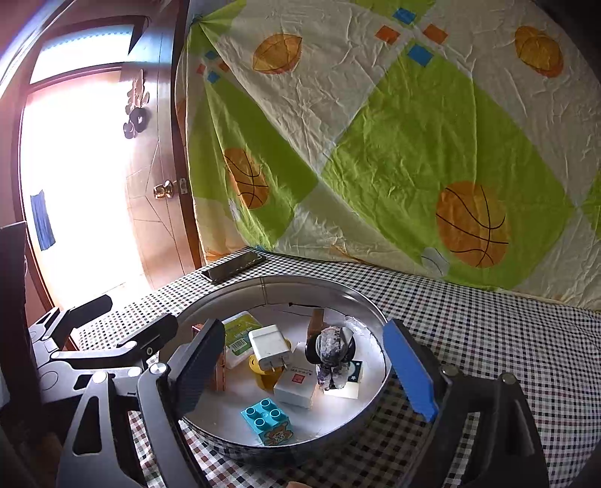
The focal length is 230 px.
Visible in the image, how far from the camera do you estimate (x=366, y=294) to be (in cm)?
41.1

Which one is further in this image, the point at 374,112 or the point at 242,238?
the point at 242,238

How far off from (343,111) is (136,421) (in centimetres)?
58.0

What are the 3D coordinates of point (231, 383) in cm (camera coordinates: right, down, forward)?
(-8.7, 15.1, 24.1)

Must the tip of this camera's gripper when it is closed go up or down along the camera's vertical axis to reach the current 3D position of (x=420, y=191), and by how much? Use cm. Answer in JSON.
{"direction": "up", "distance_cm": 15.5}

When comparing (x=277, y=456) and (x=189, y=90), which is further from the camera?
(x=189, y=90)

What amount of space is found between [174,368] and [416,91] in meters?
0.454

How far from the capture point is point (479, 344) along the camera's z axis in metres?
0.248

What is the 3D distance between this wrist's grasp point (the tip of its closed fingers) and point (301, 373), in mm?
126

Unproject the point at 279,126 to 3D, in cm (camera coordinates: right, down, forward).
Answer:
(-5.2, -29.3, 45.0)

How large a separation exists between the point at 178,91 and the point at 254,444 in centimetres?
87.8

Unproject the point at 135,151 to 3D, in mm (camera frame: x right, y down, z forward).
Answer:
(-798, -508, 792)

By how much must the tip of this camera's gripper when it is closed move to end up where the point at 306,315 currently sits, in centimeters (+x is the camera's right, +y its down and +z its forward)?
(0.4, 5.3, 22.6)

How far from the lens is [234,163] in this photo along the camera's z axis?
53.7cm

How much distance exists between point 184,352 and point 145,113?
1.059 meters

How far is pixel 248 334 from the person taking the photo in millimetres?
253

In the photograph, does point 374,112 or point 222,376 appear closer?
point 222,376

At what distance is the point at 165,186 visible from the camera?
683mm

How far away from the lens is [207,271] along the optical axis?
531 millimetres

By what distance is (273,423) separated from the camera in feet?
0.504

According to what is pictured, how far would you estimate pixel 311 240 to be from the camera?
541 mm

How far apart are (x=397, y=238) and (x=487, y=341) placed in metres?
0.264

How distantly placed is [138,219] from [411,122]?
1263mm

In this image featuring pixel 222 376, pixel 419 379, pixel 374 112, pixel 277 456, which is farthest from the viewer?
pixel 374 112

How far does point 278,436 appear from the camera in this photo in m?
0.163

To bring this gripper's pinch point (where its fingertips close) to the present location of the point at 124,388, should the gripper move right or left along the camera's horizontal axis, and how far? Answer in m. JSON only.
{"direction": "left", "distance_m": 0.068}

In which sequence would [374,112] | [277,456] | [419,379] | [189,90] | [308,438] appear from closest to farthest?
[419,379] → [277,456] → [308,438] → [374,112] → [189,90]
